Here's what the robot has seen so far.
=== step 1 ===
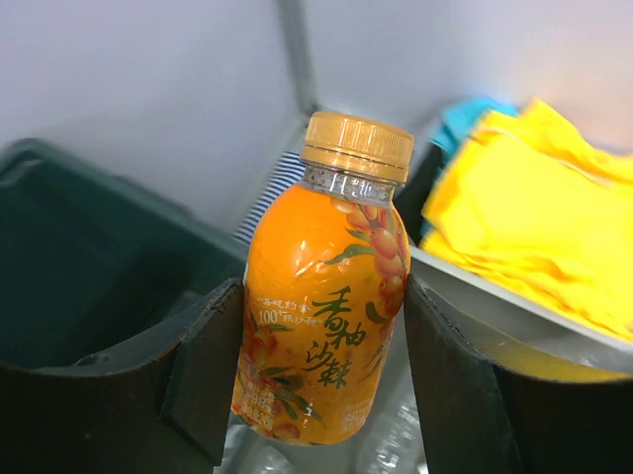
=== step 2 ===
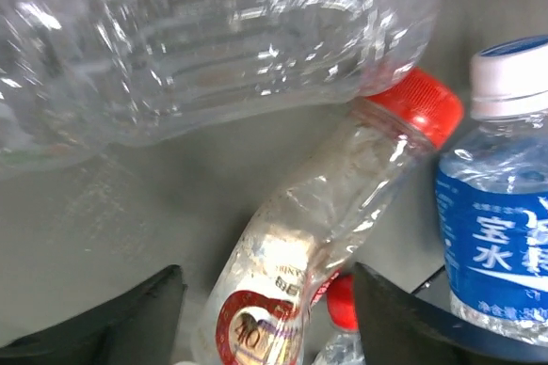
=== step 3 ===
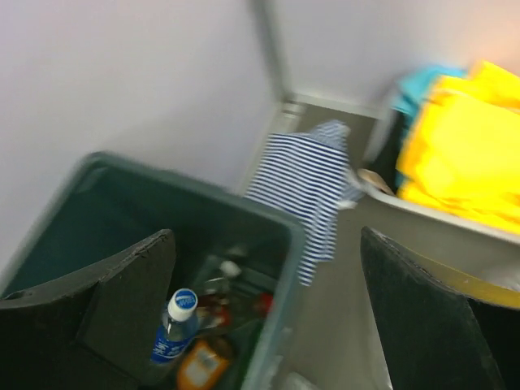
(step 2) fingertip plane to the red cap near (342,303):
1.1 cm
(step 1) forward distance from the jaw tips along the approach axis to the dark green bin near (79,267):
16.4 cm
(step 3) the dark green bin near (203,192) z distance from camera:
29.9 cm
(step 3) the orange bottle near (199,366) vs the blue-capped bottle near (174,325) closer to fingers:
the blue-capped bottle
